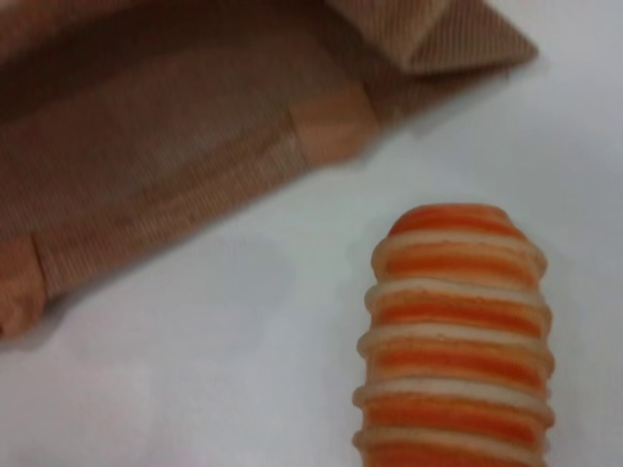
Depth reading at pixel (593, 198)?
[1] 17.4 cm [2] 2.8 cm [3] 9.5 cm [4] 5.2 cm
1

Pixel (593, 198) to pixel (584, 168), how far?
1.0 cm

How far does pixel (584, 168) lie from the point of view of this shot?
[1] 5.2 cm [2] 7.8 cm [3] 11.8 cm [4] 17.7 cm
4

